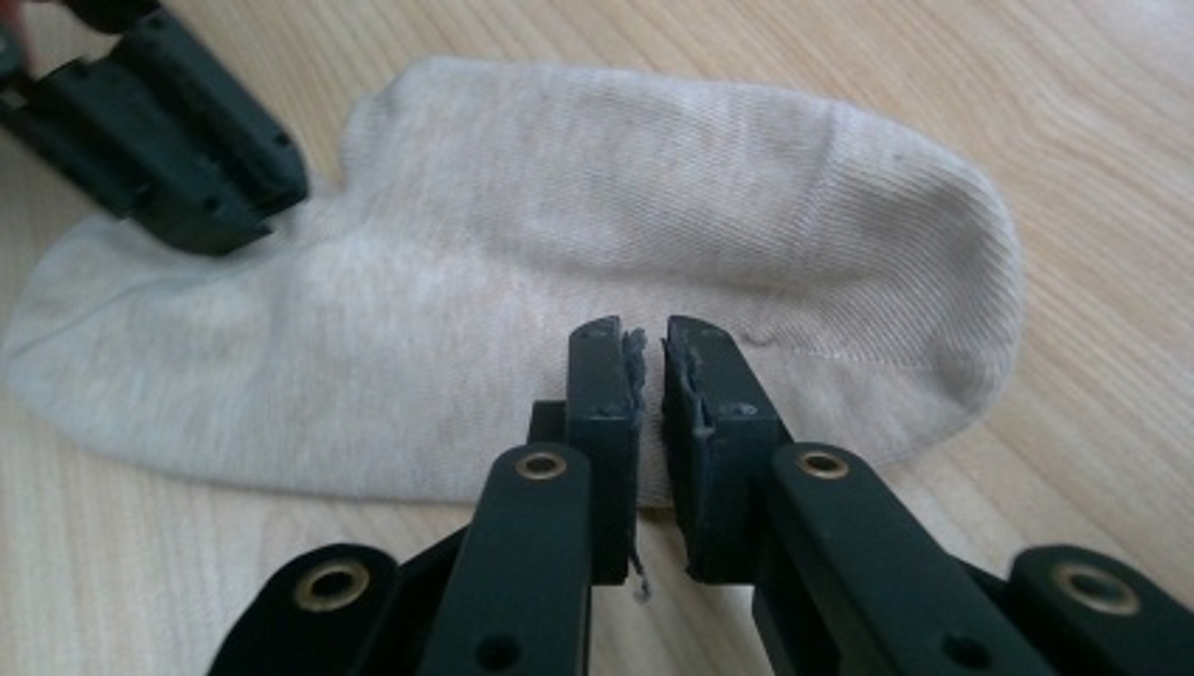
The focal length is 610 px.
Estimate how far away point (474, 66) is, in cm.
12.3
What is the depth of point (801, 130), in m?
0.097
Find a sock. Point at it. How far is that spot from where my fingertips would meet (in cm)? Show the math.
Where the fingertips would meet: pixel (644, 384), depth ≈ 11.2 cm
Sock: pixel (561, 212), depth ≈ 10.6 cm
Forward = object depth - fingertip depth = 10.6 - 11.2 = -0.6 cm
Right of the fingertips ≈ -1.5 cm
Down from the fingertips ≈ -3.0 cm
Straight-line distance = √(forward² + right² + down²) = √((-0.6)² + (-1.5)² + (-3.0)²) = 3.4 cm
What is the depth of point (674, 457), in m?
0.085
